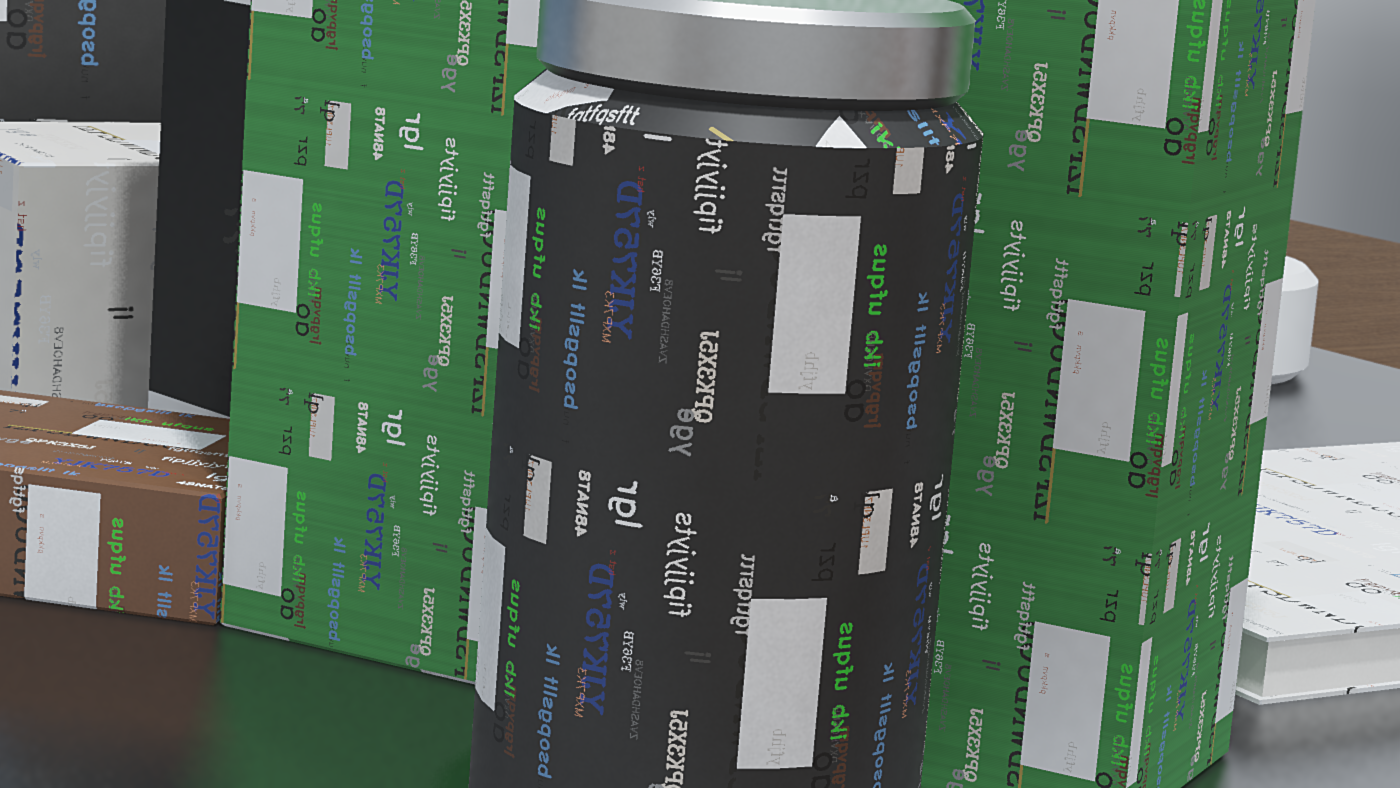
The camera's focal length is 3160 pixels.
Find the real distance, not the image one, between point (76, 154) and point (1149, 269). In cm, please. No need to be exact. -> Taking depth into account, point (76, 154) and point (1149, 269) are 35 centimetres apart.
Tell me: point (76, 154) or point (404, 703), which is nearer the camera? -> Of point (76, 154) and point (404, 703), the shallower in depth is point (404, 703).
Distance of point (331, 509) from the lens? In cm, please. No need to be exact. -> Relative to the camera, point (331, 509) sits at a depth of 63 centimetres.
I'm wondering how far point (404, 703) is from point (331, 509). In cm, please. No need to be exact. -> Point (331, 509) and point (404, 703) are 5 centimetres apart.
Point (182, 59) — depth? In cm, please. No need to be exact. -> The scene depth at point (182, 59) is 73 centimetres.
please estimate depth for point (1262, 36)
In cm, please. No need to be exact. -> From the viewpoint of this photo, point (1262, 36) is 56 centimetres away.
What's the depth of point (283, 105) in this frame? In cm, please. No need to be exact. -> From the lens, point (283, 105) is about 62 centimetres away.
Tell me how far into the scene point (1149, 269) sits, measured from the camera. In cm, please. No need to be exact. -> The distance from the camera to point (1149, 269) comes out to 54 centimetres.
